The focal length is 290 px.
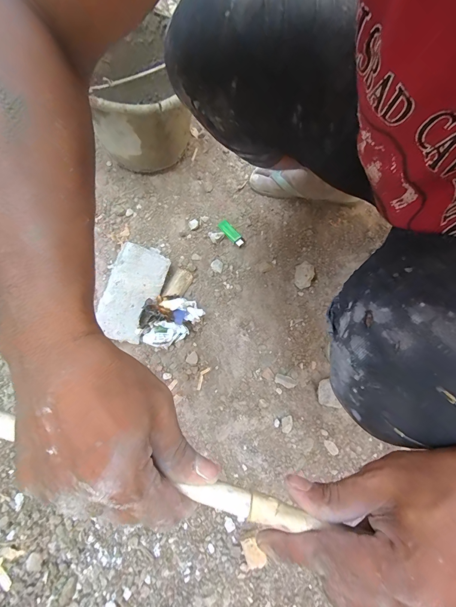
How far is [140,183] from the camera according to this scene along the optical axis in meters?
0.741

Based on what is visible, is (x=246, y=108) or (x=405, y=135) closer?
(x=405, y=135)

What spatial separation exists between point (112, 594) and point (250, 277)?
25.20 inches

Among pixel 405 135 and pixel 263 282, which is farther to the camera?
pixel 263 282

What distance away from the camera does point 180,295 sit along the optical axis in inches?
25.23

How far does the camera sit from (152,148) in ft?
2.150

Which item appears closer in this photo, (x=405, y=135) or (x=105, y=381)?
(x=105, y=381)

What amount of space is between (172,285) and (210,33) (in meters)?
0.433

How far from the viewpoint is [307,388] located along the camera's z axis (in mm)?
595

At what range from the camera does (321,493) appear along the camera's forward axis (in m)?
0.197

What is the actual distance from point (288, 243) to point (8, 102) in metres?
0.571

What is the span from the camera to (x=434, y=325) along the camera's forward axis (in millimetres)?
186

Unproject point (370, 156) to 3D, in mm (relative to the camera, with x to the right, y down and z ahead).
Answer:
(151, -156, 307)

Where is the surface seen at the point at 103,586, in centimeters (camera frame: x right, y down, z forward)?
(-22.0, 50.1, 51.1)

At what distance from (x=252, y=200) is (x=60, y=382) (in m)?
0.646

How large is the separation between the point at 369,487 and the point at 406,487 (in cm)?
2.1

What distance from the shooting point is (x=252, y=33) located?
30.2cm

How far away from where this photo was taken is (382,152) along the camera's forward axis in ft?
0.926

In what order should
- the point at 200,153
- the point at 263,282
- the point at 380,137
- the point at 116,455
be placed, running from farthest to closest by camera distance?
the point at 200,153 → the point at 263,282 → the point at 380,137 → the point at 116,455

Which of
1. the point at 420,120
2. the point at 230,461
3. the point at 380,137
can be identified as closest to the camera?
the point at 420,120

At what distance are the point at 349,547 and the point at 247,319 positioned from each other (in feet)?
1.552

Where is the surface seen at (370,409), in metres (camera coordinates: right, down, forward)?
(0.105, 0.078, 0.213)

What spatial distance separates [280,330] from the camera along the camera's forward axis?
61.7 centimetres
